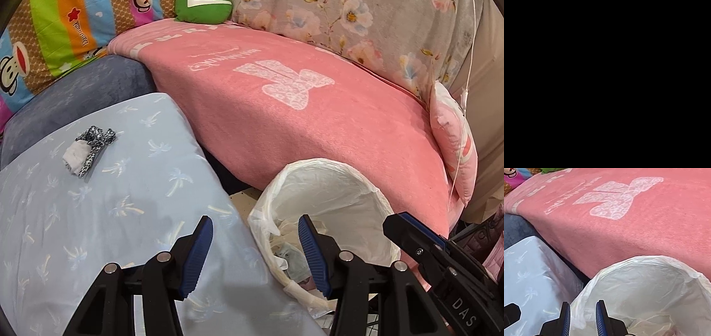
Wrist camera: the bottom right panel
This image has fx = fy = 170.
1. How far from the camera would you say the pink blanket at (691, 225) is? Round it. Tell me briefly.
0.32 m.
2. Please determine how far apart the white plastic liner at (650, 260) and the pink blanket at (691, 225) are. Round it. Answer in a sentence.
I get 0.12 m.
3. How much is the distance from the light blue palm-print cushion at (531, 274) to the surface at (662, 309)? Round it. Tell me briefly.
Around 0.34 m, point to point.
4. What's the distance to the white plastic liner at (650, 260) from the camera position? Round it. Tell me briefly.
Somewhere near 0.31 m.
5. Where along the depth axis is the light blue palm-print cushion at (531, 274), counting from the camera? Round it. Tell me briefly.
Roughly 0.40 m from the viewpoint.
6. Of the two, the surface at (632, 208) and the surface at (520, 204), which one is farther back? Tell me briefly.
The surface at (520, 204), by depth.
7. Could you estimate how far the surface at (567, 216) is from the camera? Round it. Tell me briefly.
About 0.49 m.
